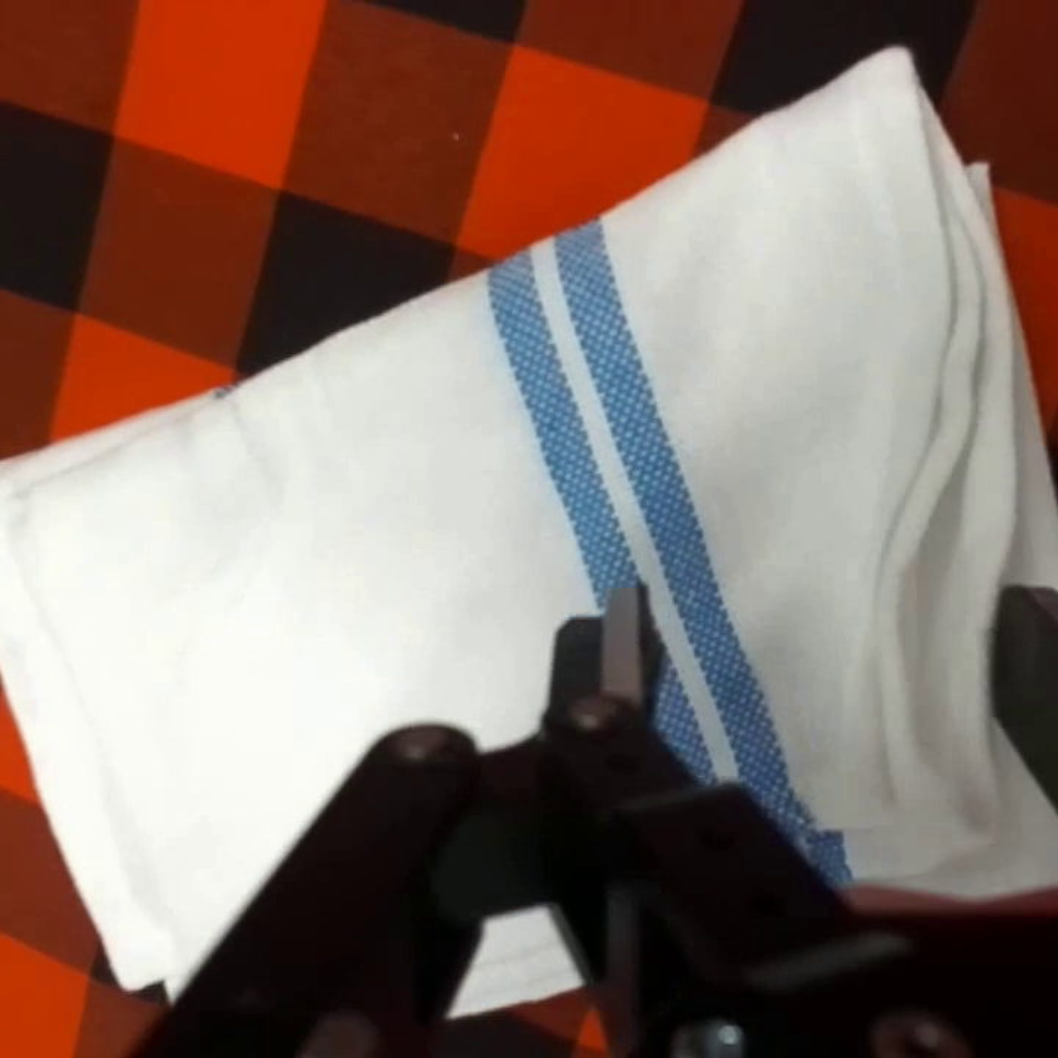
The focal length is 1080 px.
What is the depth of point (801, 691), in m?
0.212
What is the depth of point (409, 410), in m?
0.215
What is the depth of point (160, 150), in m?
0.235
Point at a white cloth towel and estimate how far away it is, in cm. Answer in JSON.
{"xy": [704, 406], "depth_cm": 20.8}
